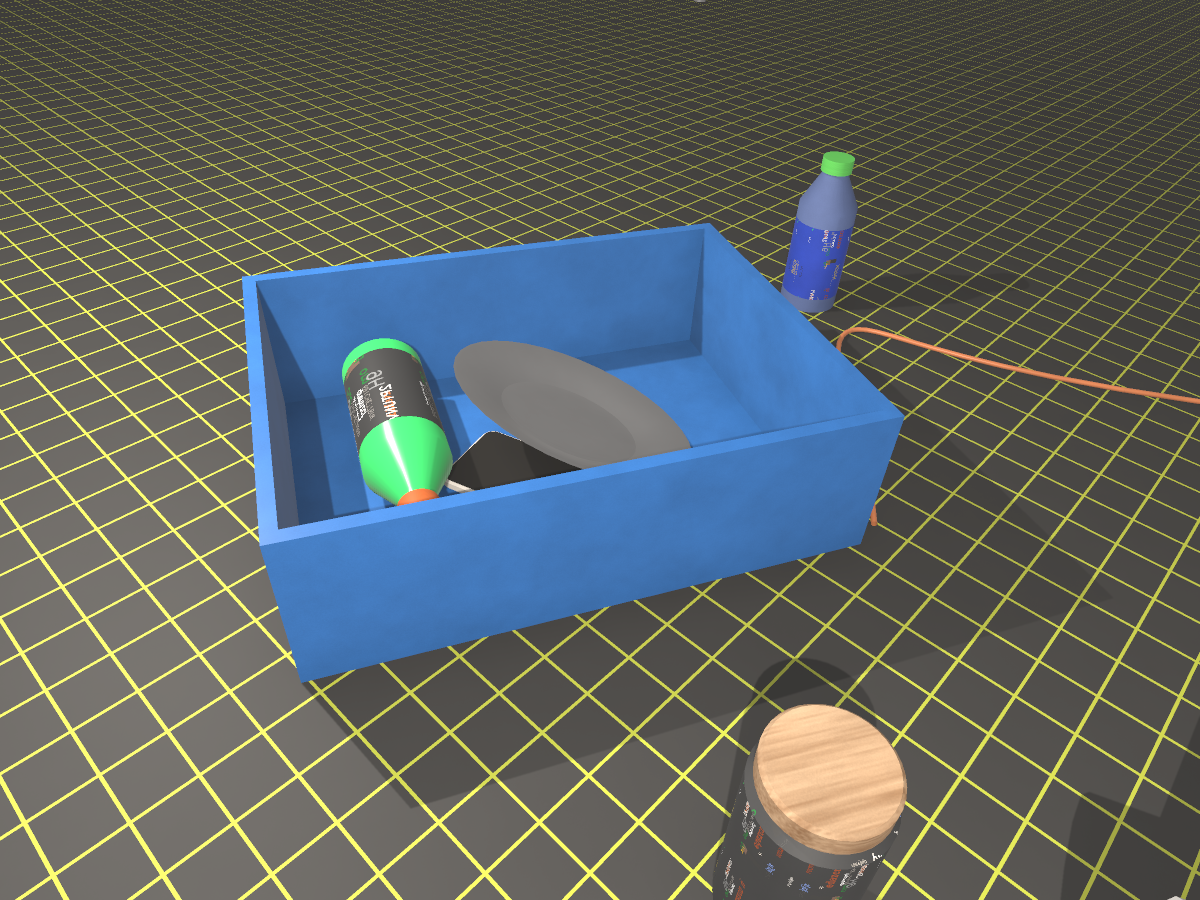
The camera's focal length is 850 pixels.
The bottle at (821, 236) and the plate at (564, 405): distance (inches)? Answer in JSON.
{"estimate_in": 13.1}
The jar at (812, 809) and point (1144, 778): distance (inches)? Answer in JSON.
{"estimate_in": 11.4}
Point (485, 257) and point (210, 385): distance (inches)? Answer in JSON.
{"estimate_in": 10.7}
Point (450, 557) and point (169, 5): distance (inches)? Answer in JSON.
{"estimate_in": 69.8}
